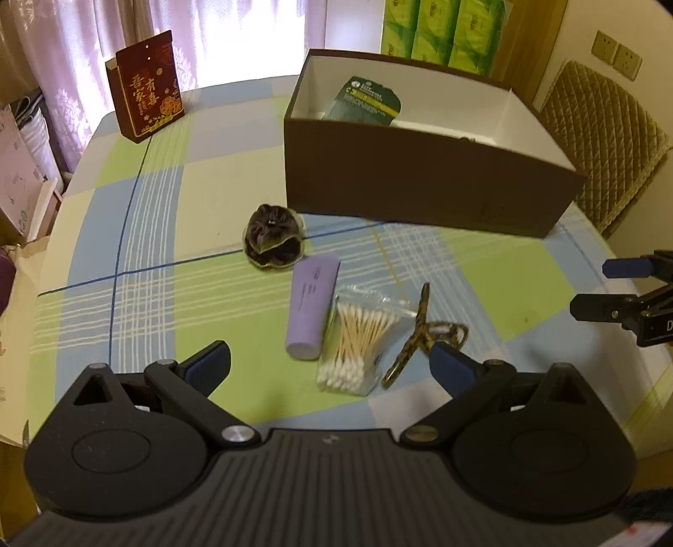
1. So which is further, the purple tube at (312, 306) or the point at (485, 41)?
point at (485, 41)
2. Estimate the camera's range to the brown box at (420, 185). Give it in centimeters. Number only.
29.1
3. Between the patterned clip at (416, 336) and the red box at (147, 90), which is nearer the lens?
patterned clip
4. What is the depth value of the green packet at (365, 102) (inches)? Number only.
15.7
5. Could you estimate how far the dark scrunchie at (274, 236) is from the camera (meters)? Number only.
0.273
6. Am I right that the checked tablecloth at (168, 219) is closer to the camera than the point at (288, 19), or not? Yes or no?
yes
